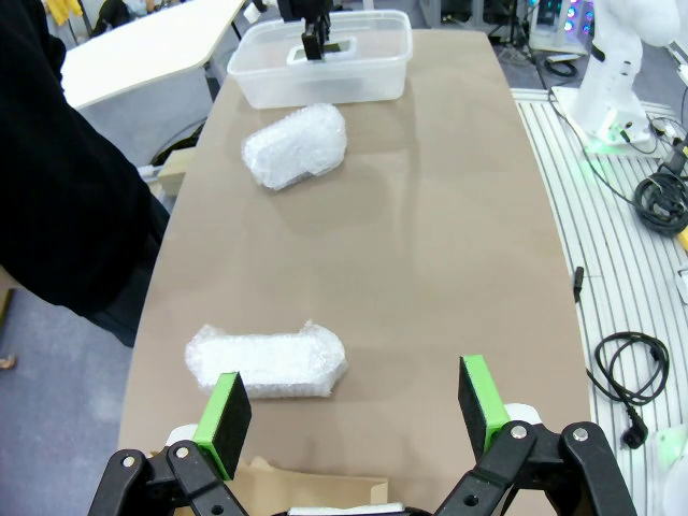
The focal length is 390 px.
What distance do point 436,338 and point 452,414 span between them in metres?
0.09

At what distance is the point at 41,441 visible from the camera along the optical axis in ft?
4.38

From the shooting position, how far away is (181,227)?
0.58 m

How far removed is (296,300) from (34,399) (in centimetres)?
191.5

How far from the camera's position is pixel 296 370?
372 mm

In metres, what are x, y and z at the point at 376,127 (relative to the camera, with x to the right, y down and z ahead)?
(0.048, -0.232, 0.636)

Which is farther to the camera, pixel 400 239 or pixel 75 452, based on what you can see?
pixel 75 452

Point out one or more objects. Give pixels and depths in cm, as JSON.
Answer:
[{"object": "floor", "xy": [634, 367], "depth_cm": 50.6}]

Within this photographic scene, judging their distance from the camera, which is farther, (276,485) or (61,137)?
(61,137)

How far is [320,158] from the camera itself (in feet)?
1.83

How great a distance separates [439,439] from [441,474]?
41mm

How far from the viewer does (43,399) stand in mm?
1443

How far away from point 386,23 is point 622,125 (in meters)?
0.56

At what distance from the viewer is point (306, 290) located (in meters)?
0.50

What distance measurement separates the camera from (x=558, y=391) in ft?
1.30

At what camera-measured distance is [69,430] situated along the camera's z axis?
1356mm

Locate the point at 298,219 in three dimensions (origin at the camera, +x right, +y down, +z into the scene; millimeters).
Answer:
(-72, -64, 560)

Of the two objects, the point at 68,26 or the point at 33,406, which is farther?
the point at 68,26
